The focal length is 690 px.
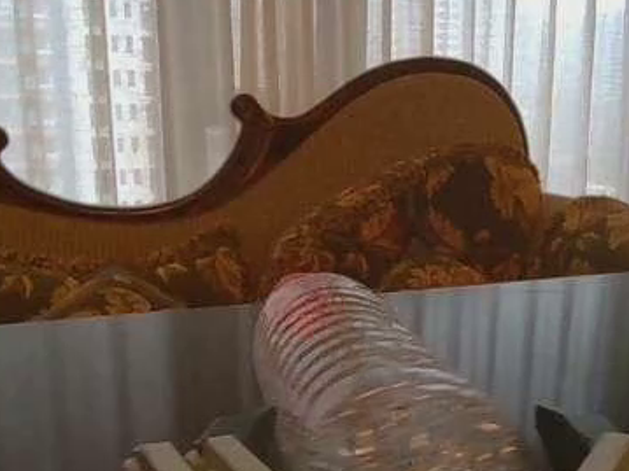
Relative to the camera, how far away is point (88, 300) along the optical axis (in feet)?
4.412

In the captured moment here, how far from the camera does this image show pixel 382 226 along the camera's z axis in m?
1.545

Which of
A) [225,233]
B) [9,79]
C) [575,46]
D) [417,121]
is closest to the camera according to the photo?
[225,233]

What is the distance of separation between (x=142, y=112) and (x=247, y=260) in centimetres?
88.0

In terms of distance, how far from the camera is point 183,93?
224.1cm

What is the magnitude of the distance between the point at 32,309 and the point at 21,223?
285 millimetres

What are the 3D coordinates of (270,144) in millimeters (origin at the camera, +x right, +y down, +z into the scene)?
(-105, -222, 1729)

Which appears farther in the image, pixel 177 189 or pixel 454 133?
pixel 177 189

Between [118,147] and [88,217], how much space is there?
647 millimetres

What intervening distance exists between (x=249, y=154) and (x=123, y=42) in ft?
2.360

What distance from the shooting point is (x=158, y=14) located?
2.184m

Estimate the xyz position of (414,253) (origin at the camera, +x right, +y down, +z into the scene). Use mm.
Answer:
(224, 41, 1538)

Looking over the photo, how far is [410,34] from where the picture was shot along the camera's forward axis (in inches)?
96.64

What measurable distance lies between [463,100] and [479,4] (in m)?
0.887

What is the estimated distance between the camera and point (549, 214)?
1635mm

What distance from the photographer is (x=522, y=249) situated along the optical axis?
1.595 meters

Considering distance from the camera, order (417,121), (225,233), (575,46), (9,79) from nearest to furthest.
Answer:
1. (225,233)
2. (417,121)
3. (9,79)
4. (575,46)

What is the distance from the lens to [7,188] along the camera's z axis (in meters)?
1.572

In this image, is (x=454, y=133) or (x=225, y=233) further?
(x=454, y=133)

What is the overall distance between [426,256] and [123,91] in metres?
1.167

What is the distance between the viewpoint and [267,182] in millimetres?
1714

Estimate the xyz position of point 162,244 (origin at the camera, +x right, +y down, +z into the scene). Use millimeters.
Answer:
(-332, 21, 1549)

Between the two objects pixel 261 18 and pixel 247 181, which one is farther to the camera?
pixel 261 18
